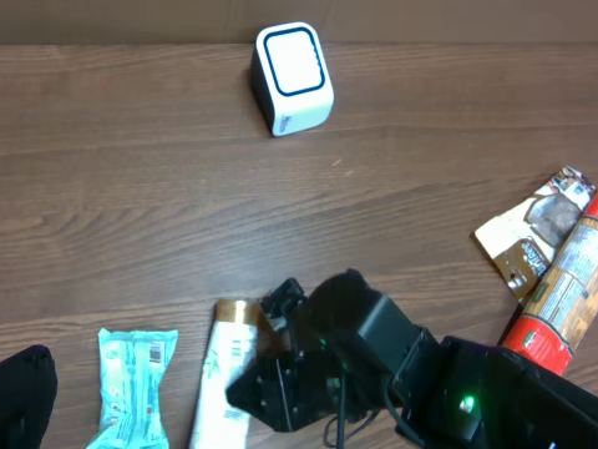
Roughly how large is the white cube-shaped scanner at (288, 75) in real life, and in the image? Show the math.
True span ≈ 13.7 cm
Opposite edges: (275, 27), (303, 129)
Span in the image = √((303 − 275)² + (129 − 27)²) = 106 px
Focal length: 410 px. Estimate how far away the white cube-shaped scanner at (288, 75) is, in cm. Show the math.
Depth = focal length × true span ÷ span in the image = 410 × 13.7 ÷ 106 = 53.0 cm
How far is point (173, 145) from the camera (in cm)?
54.9
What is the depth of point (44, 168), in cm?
50.9
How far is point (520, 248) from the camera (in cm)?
57.1
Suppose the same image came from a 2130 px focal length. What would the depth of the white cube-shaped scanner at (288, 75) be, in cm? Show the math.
Depth = focal length × true span ÷ span in the image = 2130 × 13.7 ÷ 106 = 275.3 cm
